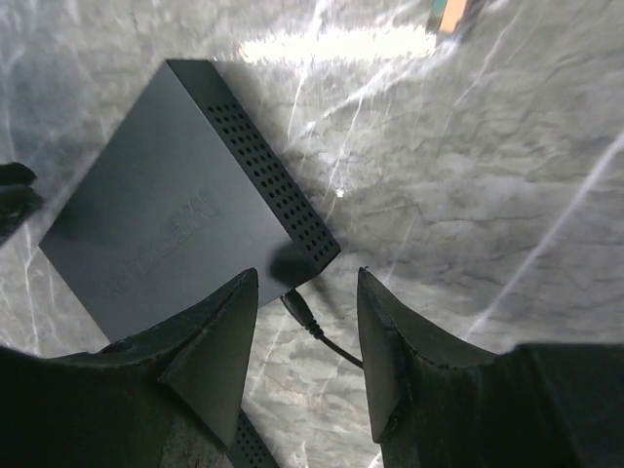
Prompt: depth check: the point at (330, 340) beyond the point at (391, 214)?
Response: Yes

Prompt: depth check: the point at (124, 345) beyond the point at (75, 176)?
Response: No

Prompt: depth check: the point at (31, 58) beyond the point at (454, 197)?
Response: Yes

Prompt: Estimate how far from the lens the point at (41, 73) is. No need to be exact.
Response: 8 inches

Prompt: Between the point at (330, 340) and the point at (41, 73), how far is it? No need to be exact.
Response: 8 inches

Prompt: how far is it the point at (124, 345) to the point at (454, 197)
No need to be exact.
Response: 4 inches

